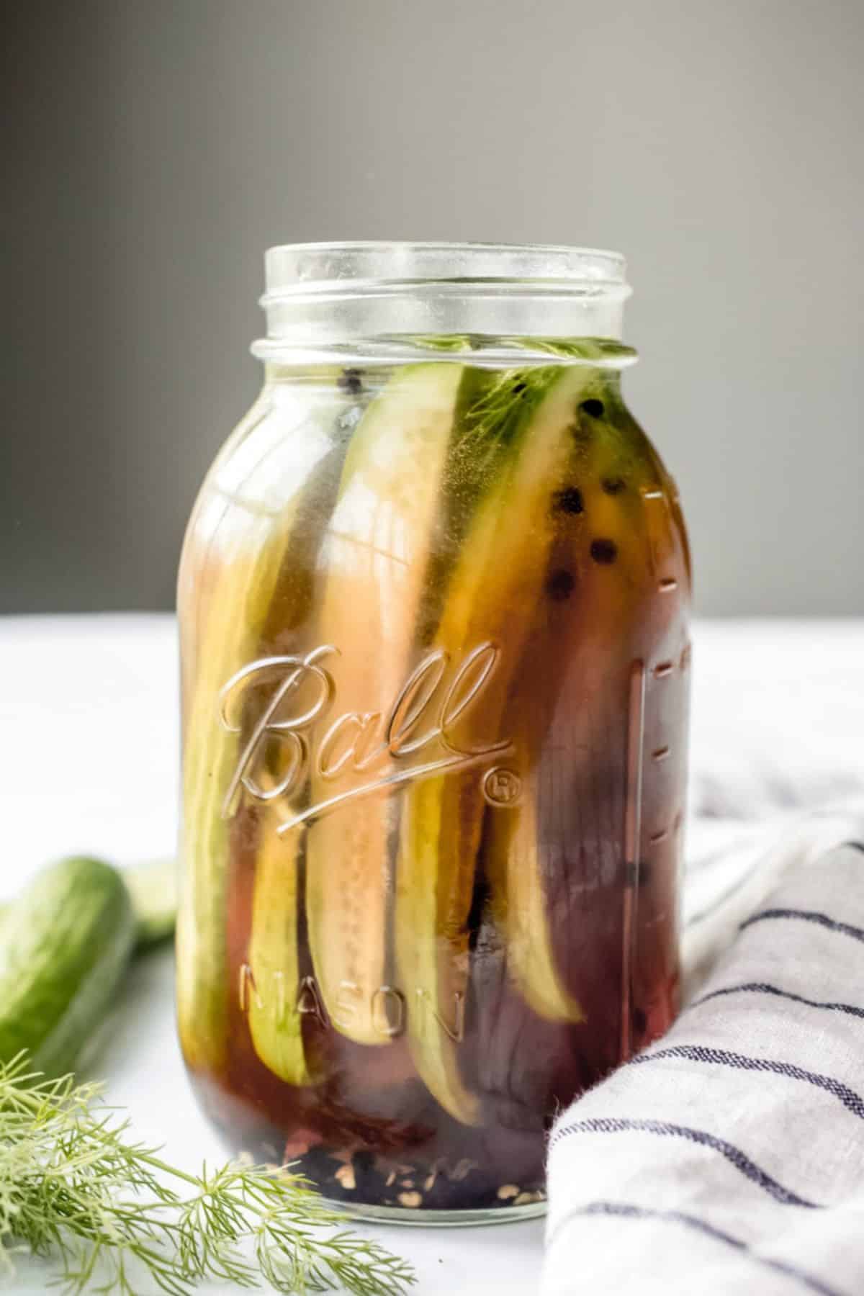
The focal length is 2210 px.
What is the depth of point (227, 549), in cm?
40.2
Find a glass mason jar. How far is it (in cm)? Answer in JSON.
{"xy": [426, 726], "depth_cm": 38.7}
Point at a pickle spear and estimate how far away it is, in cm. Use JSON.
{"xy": [499, 649], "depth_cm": 38.6}
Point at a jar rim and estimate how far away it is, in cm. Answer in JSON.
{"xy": [434, 294], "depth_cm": 39.6}
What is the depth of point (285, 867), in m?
0.397
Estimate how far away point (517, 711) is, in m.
0.388
